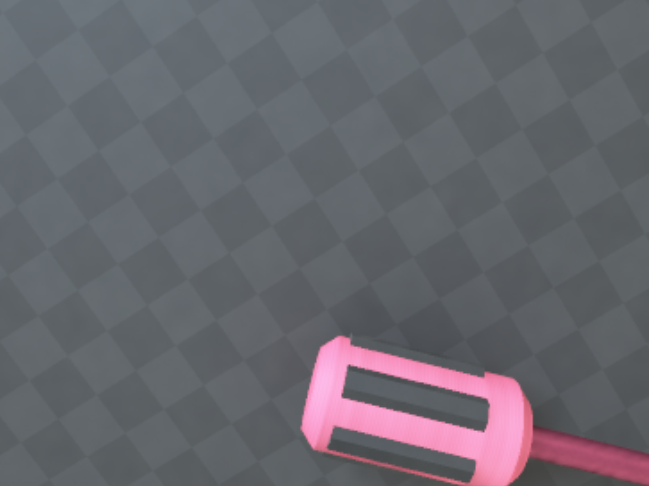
Point [363, 161] from the screwdriver at pixel [471, 427], distance? (in millimeters)

The distance is about 55 millimetres.

How far does point [208, 2] lie from the point of view of this shot? (in millimeters)

I'd say 120 millimetres.

how far is it point [227, 74] to point [210, 184]
(in millimeters)

Best guess: 22 millimetres.

Can you tell how far the screwdriver at pixel [471, 427] is from the camera? (in millimeters)

The screwdriver at pixel [471, 427] sits about 110 millimetres away.

How long would a straight line from point [603, 93] to point [208, 2] be? (in millimeters)

About 80 millimetres, straight-line.

